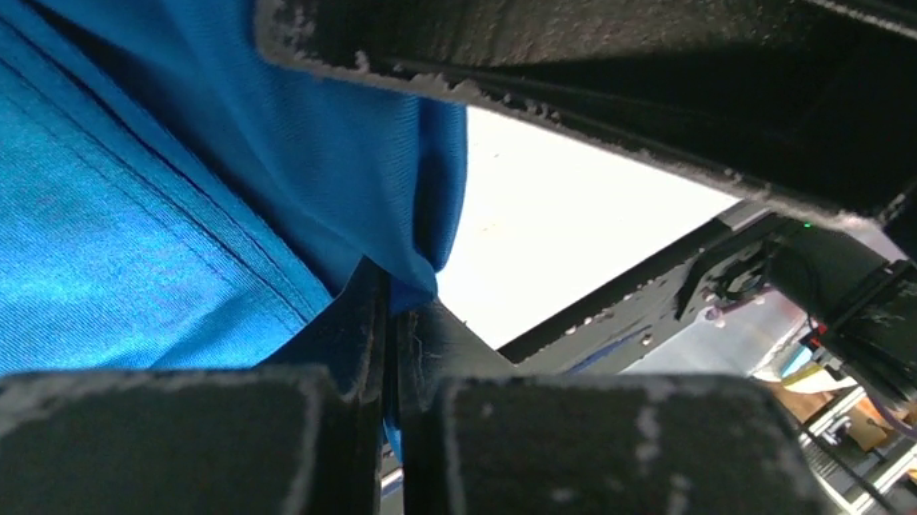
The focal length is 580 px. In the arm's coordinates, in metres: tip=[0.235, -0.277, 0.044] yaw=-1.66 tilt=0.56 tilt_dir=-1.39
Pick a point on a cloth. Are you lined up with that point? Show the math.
Cloth: pixel (122, 195)
Where the gripper would land: (341, 197)
Gap right in the picture: about -0.054 m
Gap up in the picture: about 0.023 m
Picture right, in the arm's axes = (cos(yaw), sin(yaw)) = (cos(-1.66), sin(-1.66)) = (-0.089, -0.996)
Picture up, in the arm's axes = (-sin(yaw), cos(yaw)) = (0.996, -0.089)
Move = gap right * picture right + gap up * picture up = -0.054 * (-0.089, -0.996) + 0.023 * (0.996, -0.089) = (0.028, 0.052) m
New position = tip + move = (0.235, -0.277) + (0.028, 0.052) = (0.263, -0.225) m
Length of the move = sqrt(0.028^2 + 0.052^2) = 0.059 m
Lined up (within 0.02 m)? 0.059 >= 0.02, so no
